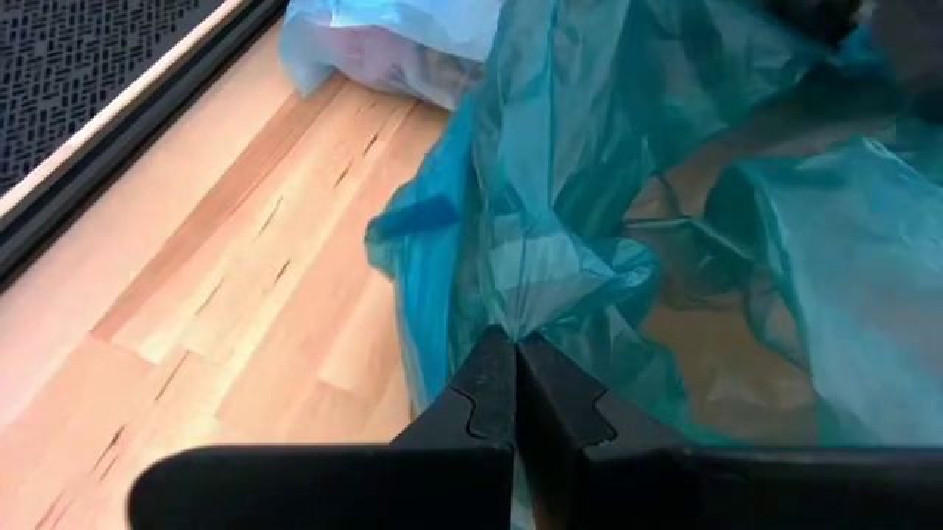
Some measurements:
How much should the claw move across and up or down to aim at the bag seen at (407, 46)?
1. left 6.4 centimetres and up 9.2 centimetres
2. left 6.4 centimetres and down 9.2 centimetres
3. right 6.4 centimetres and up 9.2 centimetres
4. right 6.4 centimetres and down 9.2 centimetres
1. left 6.4 centimetres and up 9.2 centimetres
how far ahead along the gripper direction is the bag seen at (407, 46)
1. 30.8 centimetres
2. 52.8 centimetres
1. 30.8 centimetres
